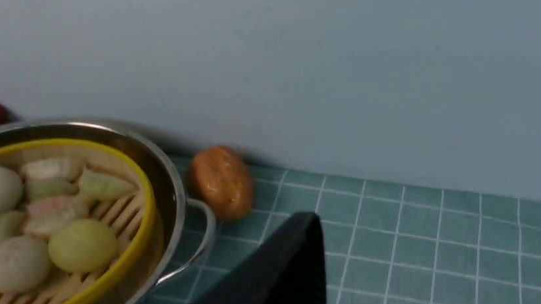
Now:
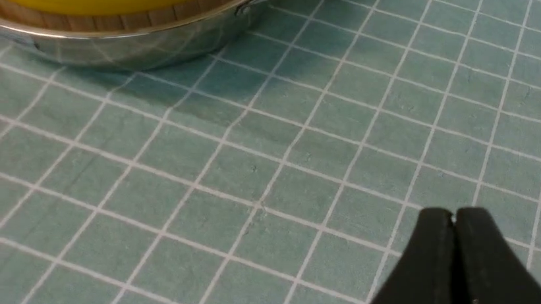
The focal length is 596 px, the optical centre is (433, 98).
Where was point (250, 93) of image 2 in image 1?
out of view
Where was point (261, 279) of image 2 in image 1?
out of view
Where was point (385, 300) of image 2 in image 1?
on the gripper
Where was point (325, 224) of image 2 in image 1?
out of view
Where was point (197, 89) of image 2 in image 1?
out of view
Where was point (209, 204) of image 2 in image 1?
out of view
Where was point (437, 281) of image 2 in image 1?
on the gripper
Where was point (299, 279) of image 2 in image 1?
out of view
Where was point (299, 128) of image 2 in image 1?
out of view
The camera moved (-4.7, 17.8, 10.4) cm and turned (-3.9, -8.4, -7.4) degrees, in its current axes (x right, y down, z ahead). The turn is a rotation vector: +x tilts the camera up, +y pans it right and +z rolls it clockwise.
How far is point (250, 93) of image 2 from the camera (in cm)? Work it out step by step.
Same point in image 1: out of view, so can't triangulate
Estimated depth ≈ 47.9 cm
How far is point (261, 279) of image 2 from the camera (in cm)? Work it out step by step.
Same point in image 1: out of view, so can't triangulate
Estimated depth ≈ 37.9 cm
